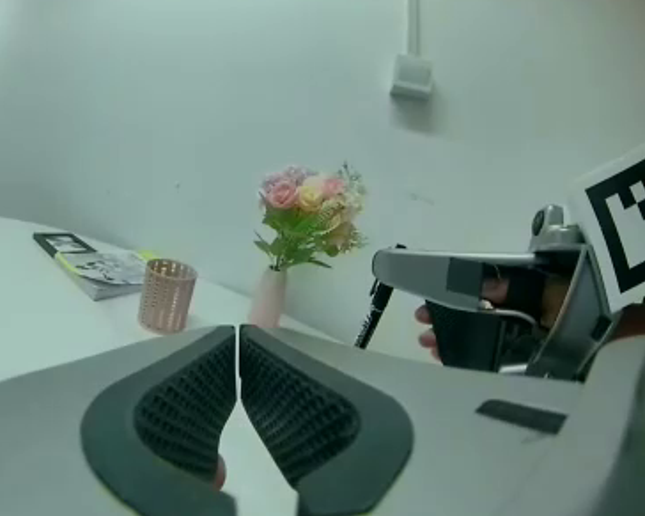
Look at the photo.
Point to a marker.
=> column 374, row 316
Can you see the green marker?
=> No.
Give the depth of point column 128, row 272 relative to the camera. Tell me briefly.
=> 487mm from the camera.
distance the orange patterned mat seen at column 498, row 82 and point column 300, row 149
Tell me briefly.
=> I don't see any orange patterned mat in this image.
